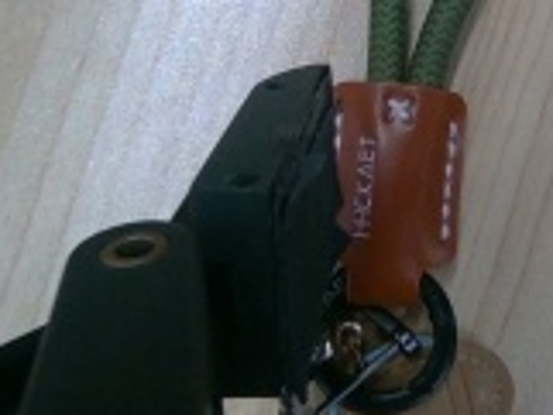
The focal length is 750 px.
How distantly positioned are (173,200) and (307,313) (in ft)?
0.208

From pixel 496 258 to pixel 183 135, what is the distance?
6.4cm

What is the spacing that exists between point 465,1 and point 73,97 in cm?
7.5

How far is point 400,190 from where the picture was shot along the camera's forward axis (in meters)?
0.132

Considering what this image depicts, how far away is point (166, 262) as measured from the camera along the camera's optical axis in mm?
78

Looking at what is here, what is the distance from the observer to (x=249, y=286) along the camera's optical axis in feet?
0.270

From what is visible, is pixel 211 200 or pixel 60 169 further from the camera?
pixel 60 169

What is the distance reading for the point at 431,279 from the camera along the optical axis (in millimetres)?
137

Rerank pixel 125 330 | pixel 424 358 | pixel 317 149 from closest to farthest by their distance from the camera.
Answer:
pixel 125 330 → pixel 317 149 → pixel 424 358

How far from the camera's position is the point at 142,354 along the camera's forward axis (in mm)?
66

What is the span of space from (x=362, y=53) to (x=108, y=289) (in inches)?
3.32

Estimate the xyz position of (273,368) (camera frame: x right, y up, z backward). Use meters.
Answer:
(0.000, -0.017, -0.085)

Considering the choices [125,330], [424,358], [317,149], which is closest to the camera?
[125,330]

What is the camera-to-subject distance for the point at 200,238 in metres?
0.082

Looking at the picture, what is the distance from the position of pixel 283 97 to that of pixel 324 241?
20 mm

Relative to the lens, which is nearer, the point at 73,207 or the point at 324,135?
the point at 324,135

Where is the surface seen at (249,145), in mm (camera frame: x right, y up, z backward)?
(-3, 7, -88)

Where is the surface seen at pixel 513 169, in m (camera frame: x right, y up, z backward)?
(0.046, 0.007, -0.141)

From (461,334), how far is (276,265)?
74 mm

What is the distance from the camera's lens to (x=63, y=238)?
0.151 m

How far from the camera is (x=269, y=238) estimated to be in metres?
0.080

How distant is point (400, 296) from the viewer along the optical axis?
5.31 inches

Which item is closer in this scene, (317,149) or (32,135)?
(317,149)
